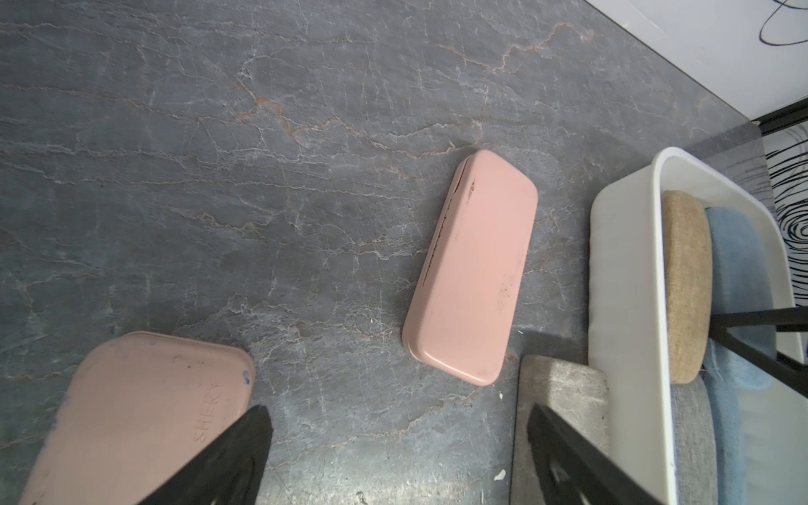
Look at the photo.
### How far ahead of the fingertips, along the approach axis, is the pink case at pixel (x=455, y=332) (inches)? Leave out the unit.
3.3

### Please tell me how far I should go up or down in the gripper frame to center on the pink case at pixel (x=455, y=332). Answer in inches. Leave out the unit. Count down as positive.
1.6

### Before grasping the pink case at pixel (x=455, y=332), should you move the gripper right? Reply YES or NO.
YES

